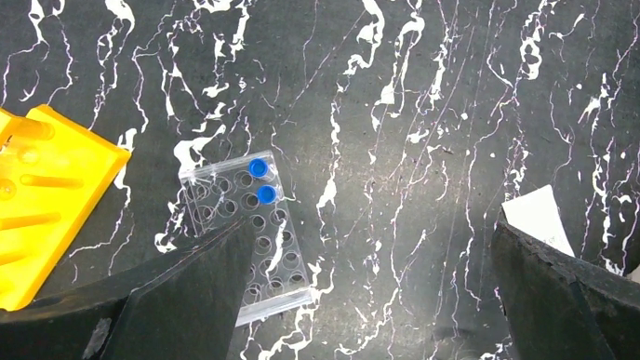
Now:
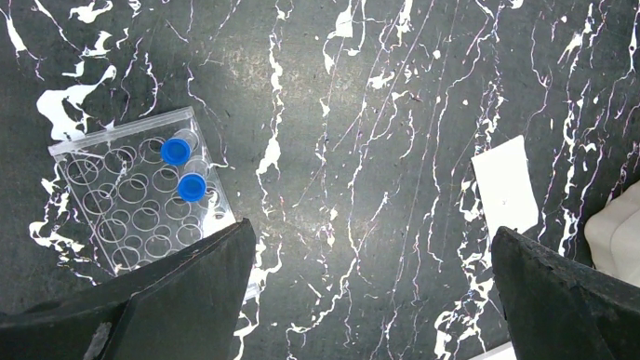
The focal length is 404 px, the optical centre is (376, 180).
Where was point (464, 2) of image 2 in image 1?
[485, 76]
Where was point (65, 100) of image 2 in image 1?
[191, 147]
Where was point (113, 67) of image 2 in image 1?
[223, 125]
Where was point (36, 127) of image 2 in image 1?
[171, 165]
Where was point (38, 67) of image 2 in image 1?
[179, 126]
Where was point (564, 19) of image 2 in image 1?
[579, 86]
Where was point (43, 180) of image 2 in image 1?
[169, 203]
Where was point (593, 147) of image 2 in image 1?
[627, 199]
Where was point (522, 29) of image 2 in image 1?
[540, 95]
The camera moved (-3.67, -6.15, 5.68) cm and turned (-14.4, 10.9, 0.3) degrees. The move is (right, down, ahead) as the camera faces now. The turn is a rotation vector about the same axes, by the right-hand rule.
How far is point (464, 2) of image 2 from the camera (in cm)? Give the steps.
In image 1: (485, 76)
Lens distortion: small
Without the rotation = (485, 76) rotated by (14.4, -10.9, -0.3) degrees = (411, -37)
Shift in x = 411 - 464 = -53 px
Pixels from centre = 411 - 376 = 35 px
Depth = (focal length * move right - pixels from centre * move ahead) / shift = (404 * (-3.67) - 35 * 5.68) / (-53) = (-1482.68 - 198.8) / (-53) = -1681.48 / (-53) = 31.7 cm
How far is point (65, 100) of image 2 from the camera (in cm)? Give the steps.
In image 1: (191, 147)
Lens distortion: small
Without the rotation = (191, 147) rotated by (14.4, -10.9, -0.3) degrees = (72, 31)
Shift in y = 31 - 100 = -69 px
Pixels from centre = 31 - 180 = -149 px
Depth = (focal length * move down - pixels from centre * move ahead) / shift = (404 * (-6.15) - (-149) * 5.68) / (-69) = (-2484.6 - (-846.32)) / (-69) = -1638.28 / (-69) = 23.7 cm
